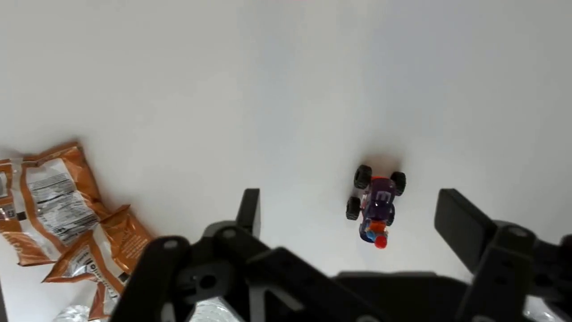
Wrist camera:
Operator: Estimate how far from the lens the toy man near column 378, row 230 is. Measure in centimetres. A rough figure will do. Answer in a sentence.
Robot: The camera depth at the toy man near column 378, row 230 is 36 centimeters.
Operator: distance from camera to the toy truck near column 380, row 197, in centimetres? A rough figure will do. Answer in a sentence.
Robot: Seen from the camera, the toy truck near column 380, row 197 lies at a depth of 35 centimeters.
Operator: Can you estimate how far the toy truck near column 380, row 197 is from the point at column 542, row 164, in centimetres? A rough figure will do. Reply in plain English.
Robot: Straight-line distance, the point at column 542, row 164 to the toy truck near column 380, row 197: 19 centimeters.
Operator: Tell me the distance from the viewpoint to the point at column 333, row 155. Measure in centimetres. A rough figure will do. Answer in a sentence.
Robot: The distance from the camera to the point at column 333, row 155 is 38 centimeters.
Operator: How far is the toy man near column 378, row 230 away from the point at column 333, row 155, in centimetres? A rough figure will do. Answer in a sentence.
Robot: Measured point to point, the toy man near column 378, row 230 and the point at column 333, row 155 are 10 centimeters apart.
